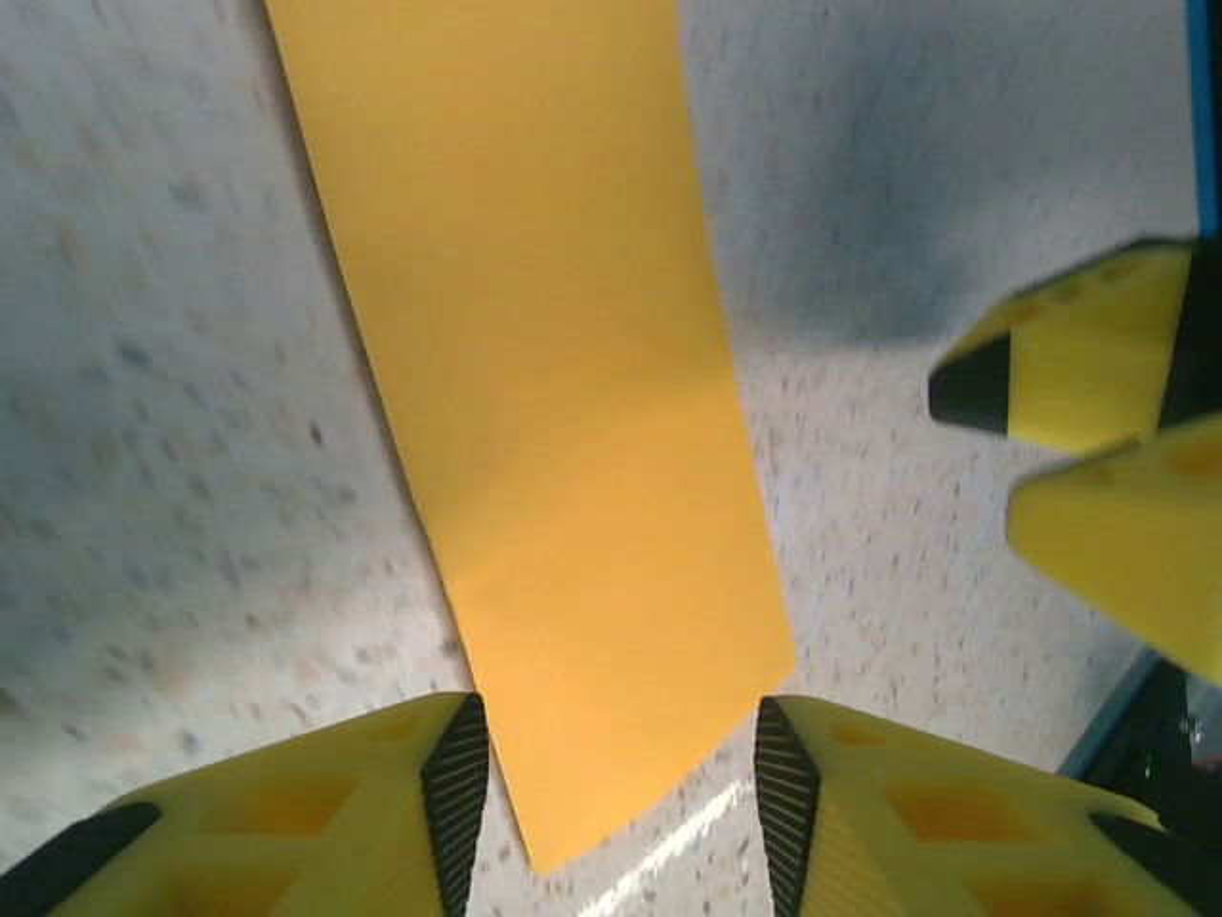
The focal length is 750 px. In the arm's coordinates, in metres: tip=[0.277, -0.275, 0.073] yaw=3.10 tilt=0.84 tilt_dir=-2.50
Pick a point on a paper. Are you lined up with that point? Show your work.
Paper: at (503, 157)
Spot straight below the gripper: (410, 643)
Gap right in the picture ≈ 0.017 m
Gap up in the picture ≈ 0.096 m
Picture right, in the arm's axes = (cos(yaw), sin(yaw)) = (cos(3.10), sin(3.10)) = (-0.999, 0.042)
Picture up, in the arm's axes = (-sin(yaw), cos(yaw)) = (-0.042, -0.999)
Move = gap right × picture right + gap up × picture up = 0.017 × (-0.999, 0.042) + 0.096 × (-0.042, -0.999) = (-0.021, -0.095) m
Target = tip + move = (0.277, -0.275) + (-0.021, -0.095) = (0.256, -0.370) m
Length of the move = √((-0.021)² + (-0.095)²) = 0.097 m
Lined up (within 0.02 m)? 0.097 ≥ 0.02, so no
